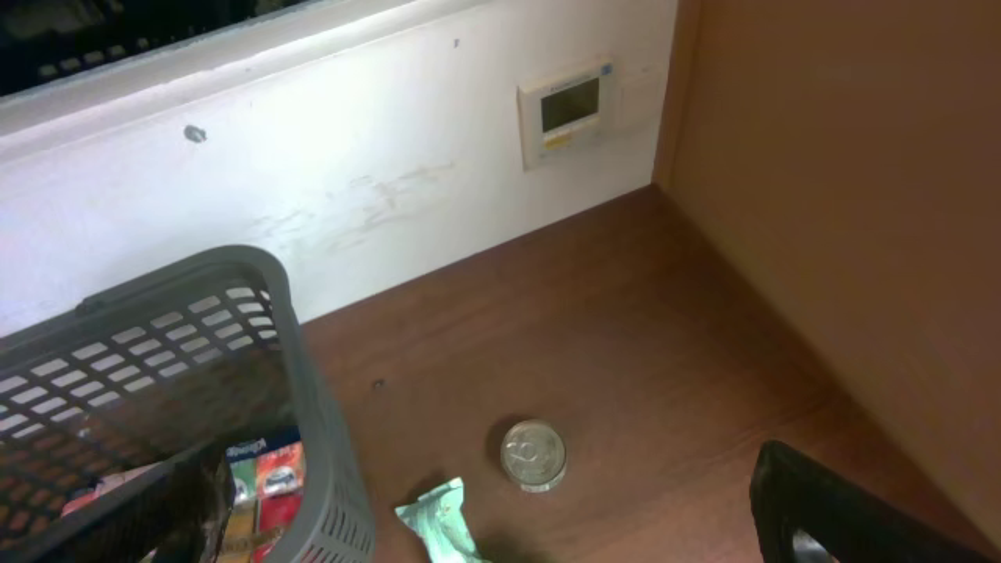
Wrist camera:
[request] Confirm or deny: the small round tin can is wider than 5cm. (yes/no)
[reply] yes
